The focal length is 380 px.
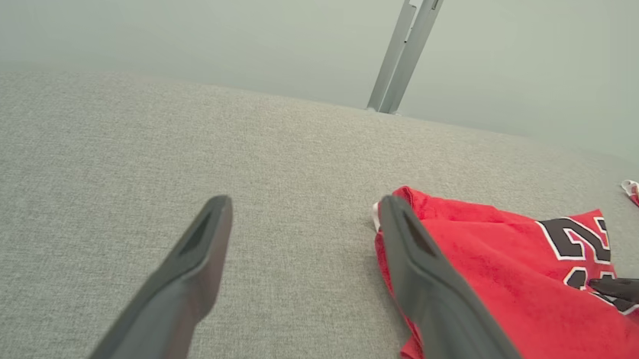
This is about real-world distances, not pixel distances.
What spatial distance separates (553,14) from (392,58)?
0.34 m

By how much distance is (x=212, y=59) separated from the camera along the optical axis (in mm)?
739

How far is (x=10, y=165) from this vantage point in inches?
10.24

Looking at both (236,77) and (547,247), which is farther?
(236,77)

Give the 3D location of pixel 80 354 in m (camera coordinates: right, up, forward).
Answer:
(-0.122, -0.090, 0.177)

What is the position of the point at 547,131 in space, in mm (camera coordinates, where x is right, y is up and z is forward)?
(561, 119, 947)

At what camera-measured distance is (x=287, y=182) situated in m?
0.32

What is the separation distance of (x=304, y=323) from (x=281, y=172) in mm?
145

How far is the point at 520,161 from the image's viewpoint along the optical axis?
0.49 metres

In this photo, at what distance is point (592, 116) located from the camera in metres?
0.93

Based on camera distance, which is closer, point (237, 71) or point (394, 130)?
point (394, 130)

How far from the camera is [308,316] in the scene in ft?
0.75

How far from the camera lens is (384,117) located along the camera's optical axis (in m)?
0.52

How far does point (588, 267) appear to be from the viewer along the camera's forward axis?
11.57 inches

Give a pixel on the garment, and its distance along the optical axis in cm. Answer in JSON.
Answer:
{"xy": [516, 290], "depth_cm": 25.8}

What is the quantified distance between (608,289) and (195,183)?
12.82 inches

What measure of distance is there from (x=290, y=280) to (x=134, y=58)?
657 mm

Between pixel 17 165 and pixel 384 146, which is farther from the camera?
pixel 384 146
